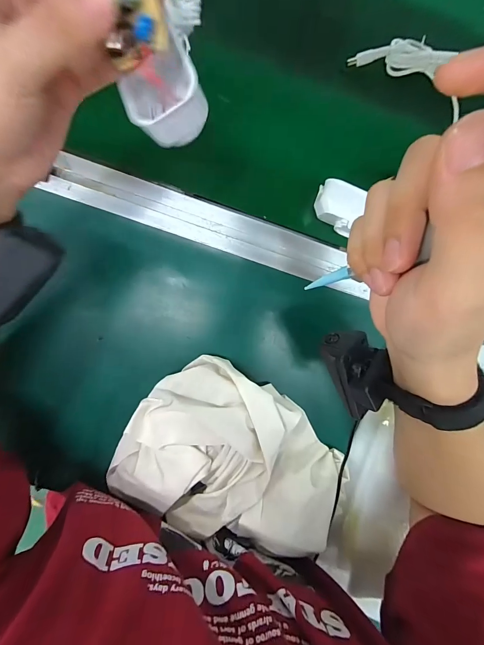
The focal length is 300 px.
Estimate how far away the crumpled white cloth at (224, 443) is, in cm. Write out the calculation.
Edges: (124, 429), (326, 545)
Real size ≈ 23.2 cm
Apparent size = √((326 − 124)² + (545 − 429)²) = 233 px
Distance = focal length × real size / apparent size = 300 × 23.2 / 233 = 29.9 cm
